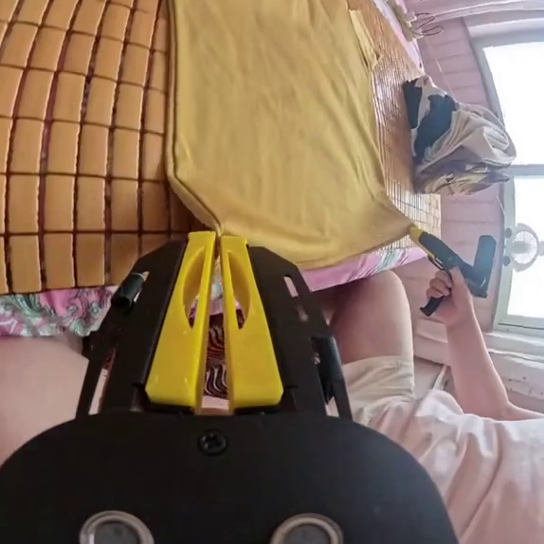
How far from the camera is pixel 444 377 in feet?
5.69

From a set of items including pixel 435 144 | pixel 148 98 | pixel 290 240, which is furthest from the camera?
pixel 435 144

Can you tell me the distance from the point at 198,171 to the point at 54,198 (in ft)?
0.47

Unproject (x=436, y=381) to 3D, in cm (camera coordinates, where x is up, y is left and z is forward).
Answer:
(-82.9, -123.5, 173.3)

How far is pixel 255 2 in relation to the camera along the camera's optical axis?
27.0 cm

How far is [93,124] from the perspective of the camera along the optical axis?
16.8 cm

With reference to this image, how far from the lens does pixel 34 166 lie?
0.14 metres

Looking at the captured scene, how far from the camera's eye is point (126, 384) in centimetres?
6.0

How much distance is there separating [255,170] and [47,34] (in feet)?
0.89

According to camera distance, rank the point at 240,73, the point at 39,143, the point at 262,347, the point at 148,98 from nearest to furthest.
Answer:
the point at 262,347 < the point at 39,143 < the point at 148,98 < the point at 240,73

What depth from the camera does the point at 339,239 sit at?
0.46m

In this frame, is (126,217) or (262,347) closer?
(262,347)

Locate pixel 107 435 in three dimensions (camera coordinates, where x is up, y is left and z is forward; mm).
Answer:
(-38, 34, 45)

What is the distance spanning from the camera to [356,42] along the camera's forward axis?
503 millimetres

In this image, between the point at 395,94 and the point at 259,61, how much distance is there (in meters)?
0.73

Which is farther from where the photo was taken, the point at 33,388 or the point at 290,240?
the point at 290,240

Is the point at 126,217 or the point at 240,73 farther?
the point at 240,73

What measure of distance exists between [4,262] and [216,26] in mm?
346

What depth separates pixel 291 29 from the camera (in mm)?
329

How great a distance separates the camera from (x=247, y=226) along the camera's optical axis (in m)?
0.31

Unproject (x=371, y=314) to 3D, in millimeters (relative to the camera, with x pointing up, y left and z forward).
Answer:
(-108, -249, 653)

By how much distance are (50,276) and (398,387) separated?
1.965 feet

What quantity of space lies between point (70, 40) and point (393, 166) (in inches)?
31.71
